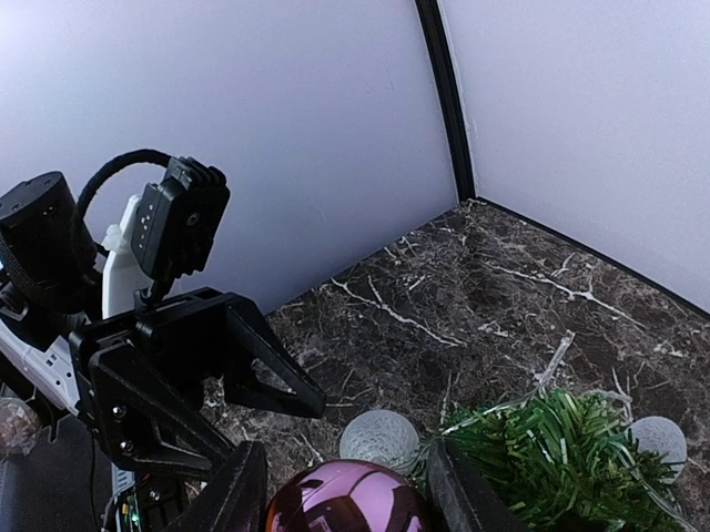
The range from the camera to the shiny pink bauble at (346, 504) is 8 centimeters.
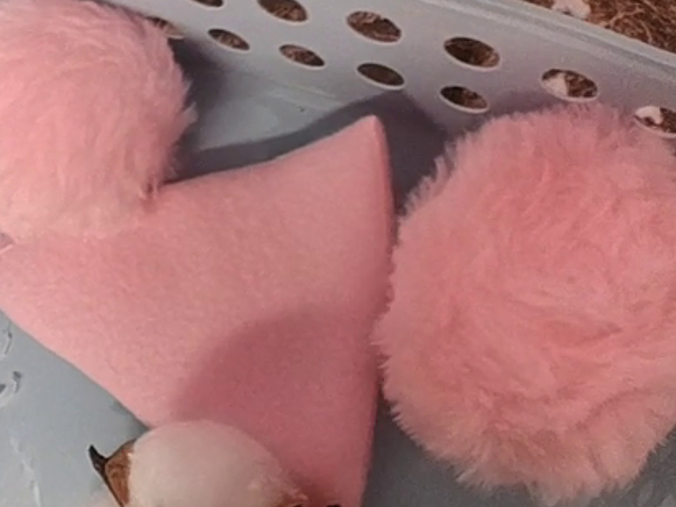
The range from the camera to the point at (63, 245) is 11 centimeters.
